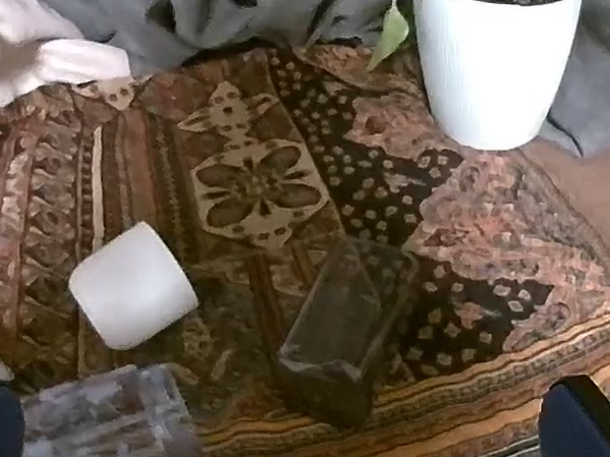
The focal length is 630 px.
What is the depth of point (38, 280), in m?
0.460
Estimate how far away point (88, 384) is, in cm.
31.4
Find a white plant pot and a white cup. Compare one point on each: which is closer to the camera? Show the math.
White plant pot: at (494, 60), depth ≈ 44.8 cm
White cup: at (131, 290), depth ≈ 37.6 cm
Depths: 37.6 < 44.8
Closer to the camera: white cup
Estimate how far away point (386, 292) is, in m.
0.385
